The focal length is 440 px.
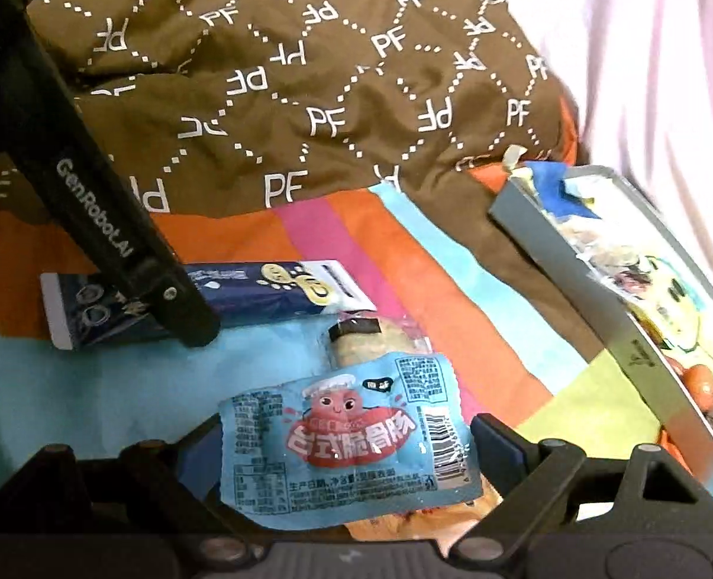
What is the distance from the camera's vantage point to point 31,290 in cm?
14.6

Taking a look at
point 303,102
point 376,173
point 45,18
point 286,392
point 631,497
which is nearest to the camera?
point 631,497

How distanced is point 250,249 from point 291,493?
15.6 centimetres

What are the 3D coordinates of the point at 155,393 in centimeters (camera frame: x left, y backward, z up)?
(8.0, -15.8, -4.0)

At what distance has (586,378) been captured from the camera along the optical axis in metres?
0.253

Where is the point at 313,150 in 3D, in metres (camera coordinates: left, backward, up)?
(0.029, -0.295, 0.097)

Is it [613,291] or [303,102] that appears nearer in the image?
[613,291]

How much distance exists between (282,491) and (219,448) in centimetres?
2.3

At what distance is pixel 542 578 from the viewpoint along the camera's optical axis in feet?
0.140

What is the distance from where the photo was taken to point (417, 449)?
0.414 feet

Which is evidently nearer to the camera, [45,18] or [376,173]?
[45,18]

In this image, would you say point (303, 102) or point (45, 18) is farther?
point (303, 102)

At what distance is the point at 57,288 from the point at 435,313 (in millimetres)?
205

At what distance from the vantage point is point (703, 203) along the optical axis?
14.70 inches

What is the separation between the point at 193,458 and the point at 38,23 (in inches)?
11.08

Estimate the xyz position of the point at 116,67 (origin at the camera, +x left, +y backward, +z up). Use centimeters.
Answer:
(16.0, -23.7, 15.3)

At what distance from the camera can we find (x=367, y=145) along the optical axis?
12.97 inches

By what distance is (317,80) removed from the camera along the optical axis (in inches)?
11.90

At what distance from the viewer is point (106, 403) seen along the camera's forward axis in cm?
14.2

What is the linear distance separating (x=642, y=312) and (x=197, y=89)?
33.7 centimetres

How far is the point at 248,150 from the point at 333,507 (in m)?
0.212

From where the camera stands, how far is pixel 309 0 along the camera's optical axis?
0.340 metres

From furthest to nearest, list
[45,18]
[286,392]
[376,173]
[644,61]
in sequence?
1. [644,61]
2. [376,173]
3. [45,18]
4. [286,392]
